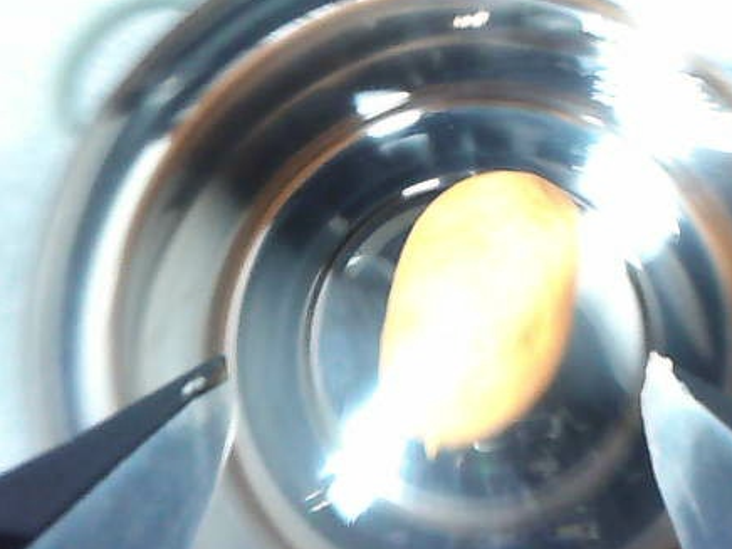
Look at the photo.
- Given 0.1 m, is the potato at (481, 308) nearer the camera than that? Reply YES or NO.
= NO
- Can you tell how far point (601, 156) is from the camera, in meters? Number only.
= 0.250
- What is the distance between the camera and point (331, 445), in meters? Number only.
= 0.295
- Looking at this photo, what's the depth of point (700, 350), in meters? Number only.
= 0.253
